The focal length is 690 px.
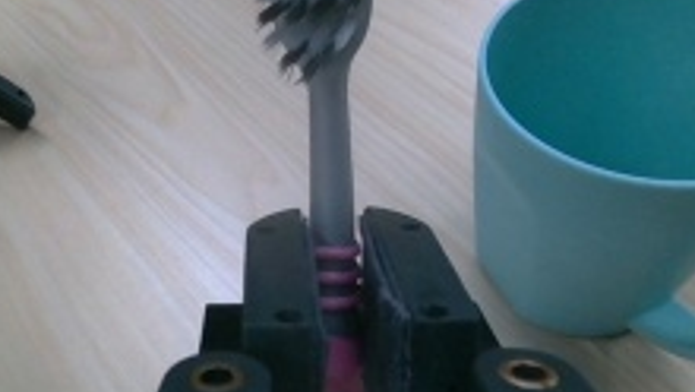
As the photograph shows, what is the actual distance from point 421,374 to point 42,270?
26.1cm

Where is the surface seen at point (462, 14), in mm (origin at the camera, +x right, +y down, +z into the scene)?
(60, -96, 376)

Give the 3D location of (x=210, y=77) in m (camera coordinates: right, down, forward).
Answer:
(-0.073, -0.062, 0.361)

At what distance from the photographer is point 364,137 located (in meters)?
0.33

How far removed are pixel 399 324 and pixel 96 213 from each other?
10.40 inches

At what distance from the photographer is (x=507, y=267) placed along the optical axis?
248 mm

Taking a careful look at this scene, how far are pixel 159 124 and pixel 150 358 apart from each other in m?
0.13

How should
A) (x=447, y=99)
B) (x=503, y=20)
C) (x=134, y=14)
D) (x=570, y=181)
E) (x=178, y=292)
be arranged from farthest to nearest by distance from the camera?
(x=134, y=14)
(x=447, y=99)
(x=178, y=292)
(x=503, y=20)
(x=570, y=181)

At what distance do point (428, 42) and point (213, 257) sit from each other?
16.2 cm

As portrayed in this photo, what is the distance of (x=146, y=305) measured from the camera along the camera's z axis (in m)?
0.28

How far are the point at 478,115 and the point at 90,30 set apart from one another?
276 mm

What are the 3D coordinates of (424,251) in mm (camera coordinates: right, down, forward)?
(10, 7, 92)

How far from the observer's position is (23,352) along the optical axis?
0.27 m

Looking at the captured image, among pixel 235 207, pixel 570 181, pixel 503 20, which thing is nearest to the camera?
pixel 570 181

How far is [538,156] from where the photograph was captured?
0.611ft

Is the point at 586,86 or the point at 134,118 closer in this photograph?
the point at 586,86

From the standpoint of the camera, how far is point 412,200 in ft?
0.99

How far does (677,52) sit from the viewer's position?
233mm

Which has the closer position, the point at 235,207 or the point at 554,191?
the point at 554,191

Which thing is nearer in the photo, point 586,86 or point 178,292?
point 586,86

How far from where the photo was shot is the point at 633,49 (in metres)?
0.24

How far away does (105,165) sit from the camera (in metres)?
0.33

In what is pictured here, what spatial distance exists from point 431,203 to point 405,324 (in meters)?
0.23
